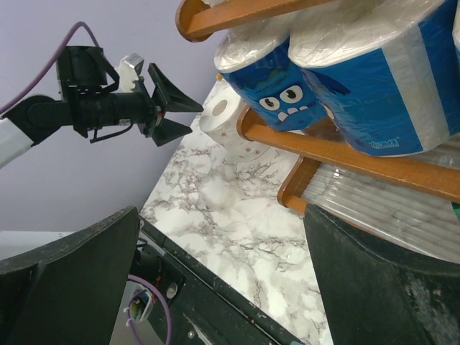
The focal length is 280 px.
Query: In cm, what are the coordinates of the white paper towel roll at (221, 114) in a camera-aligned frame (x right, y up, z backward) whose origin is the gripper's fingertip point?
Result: (-1.4, 13.1, -38.0)
